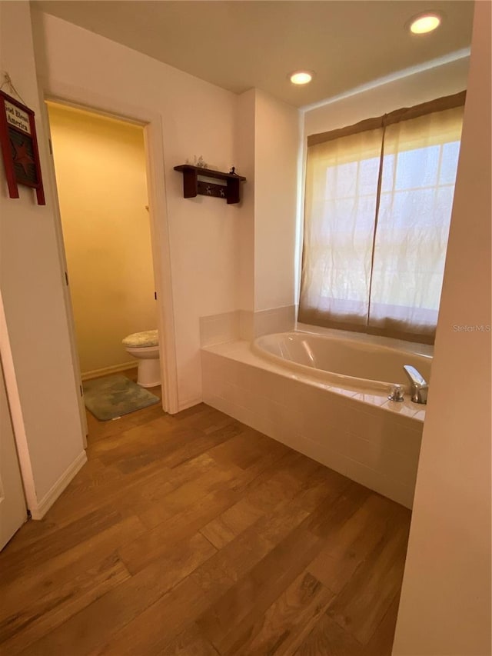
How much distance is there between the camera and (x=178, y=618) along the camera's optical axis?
110cm

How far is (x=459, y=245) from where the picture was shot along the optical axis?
61 centimetres

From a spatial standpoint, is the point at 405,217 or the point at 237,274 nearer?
the point at 405,217

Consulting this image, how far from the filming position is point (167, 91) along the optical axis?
2.12 metres

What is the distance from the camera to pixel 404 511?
1.55m

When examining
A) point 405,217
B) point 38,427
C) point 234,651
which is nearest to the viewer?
point 234,651

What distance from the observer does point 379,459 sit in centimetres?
164

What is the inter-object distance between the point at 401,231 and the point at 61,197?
286 cm

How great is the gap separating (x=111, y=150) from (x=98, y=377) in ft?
7.25

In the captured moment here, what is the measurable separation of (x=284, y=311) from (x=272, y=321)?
0.17 meters

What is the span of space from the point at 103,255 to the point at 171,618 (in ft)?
9.72

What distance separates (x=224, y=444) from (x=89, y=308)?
2.02m

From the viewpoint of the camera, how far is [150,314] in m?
3.67

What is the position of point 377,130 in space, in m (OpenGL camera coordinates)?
(0.92, 1.39, -2.29)

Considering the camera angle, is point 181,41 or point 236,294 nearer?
point 181,41

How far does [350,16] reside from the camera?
1.62m

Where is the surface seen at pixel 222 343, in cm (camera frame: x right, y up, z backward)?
(-20, -13, -273)

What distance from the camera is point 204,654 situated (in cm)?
100

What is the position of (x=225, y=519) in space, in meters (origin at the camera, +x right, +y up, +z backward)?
(-0.09, -0.89, -1.51)

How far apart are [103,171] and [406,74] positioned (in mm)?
2608

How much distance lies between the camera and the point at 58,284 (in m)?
1.67

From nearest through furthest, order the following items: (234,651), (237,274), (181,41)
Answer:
(234,651), (181,41), (237,274)

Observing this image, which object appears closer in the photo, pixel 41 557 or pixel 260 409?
pixel 41 557
